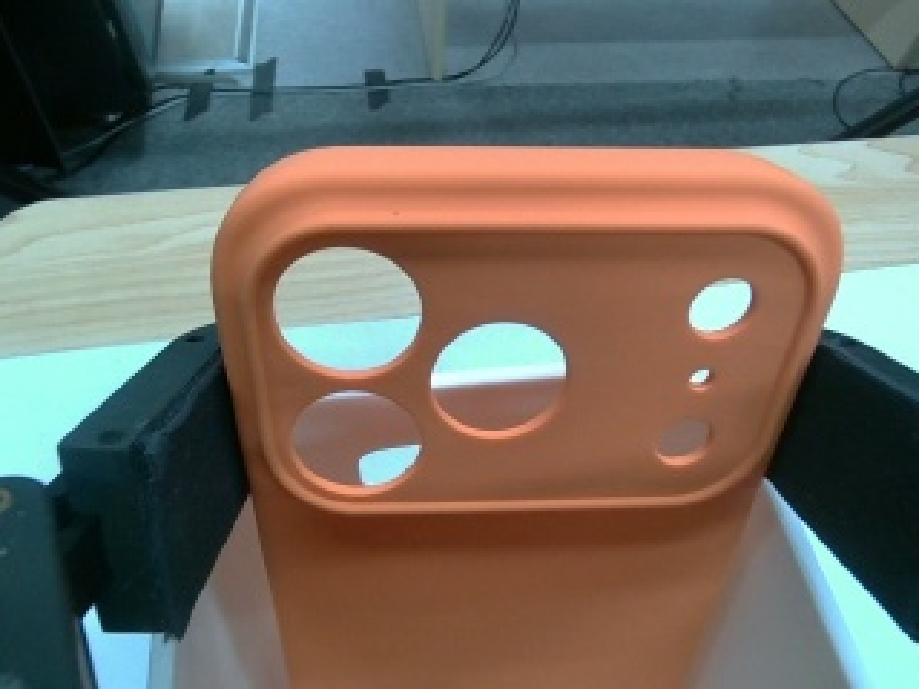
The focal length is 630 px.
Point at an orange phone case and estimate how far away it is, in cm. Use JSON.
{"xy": [521, 566], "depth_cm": 8.4}
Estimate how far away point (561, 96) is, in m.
1.45
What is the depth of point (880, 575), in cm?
6.8
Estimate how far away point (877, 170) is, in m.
0.33
